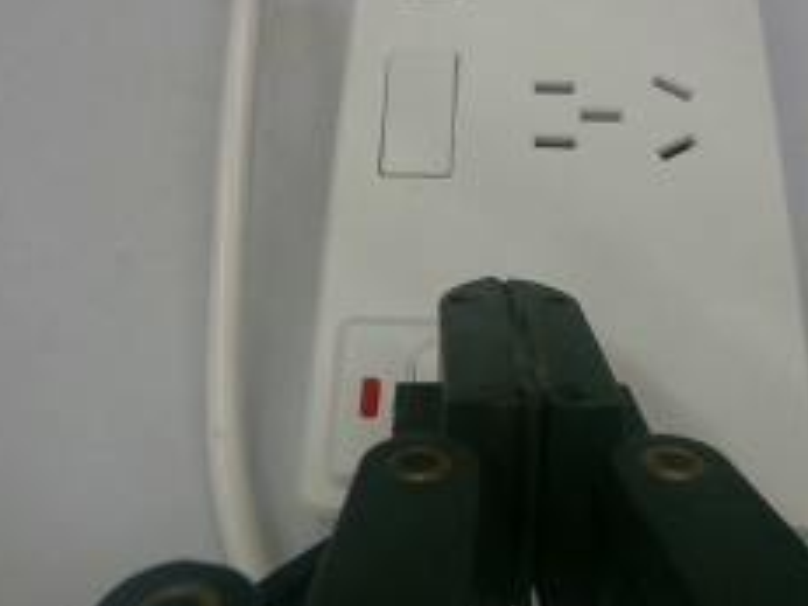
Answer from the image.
> In a list sorted by decreasing x-coordinate, would an object exactly at the image centre come after or before the power strip?
after
> Were the wrist camera rolled upside down about its lens axis, would the long white switch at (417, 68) show up to the left or right of the power strip?
right
> With a gradient filter shading the upper part of the frame, which of the power strip or the long white switch receives heavier shading?
the long white switch
